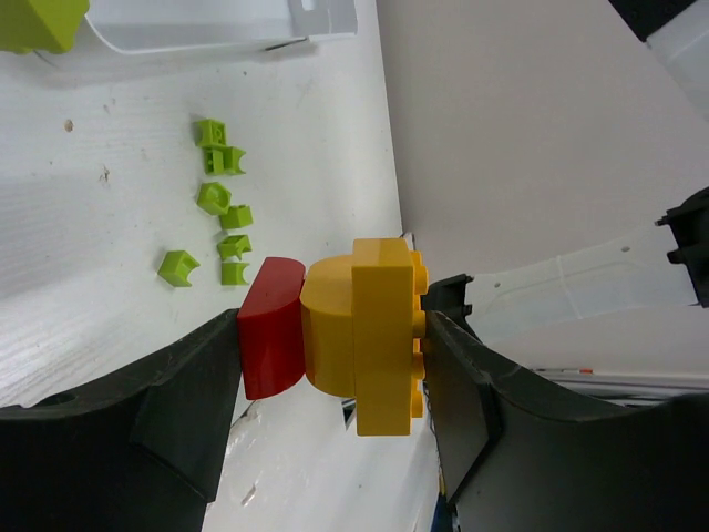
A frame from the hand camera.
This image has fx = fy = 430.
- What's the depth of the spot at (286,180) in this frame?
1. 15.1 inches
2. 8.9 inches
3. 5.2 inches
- 1
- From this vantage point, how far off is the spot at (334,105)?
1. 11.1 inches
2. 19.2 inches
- 2
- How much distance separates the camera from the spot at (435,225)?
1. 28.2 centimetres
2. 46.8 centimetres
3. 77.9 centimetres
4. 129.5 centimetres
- 3
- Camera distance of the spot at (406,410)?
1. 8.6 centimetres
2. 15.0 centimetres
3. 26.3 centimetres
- 2
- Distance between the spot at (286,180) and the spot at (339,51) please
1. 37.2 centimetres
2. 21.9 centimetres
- 2
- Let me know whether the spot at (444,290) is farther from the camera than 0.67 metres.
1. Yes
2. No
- 2
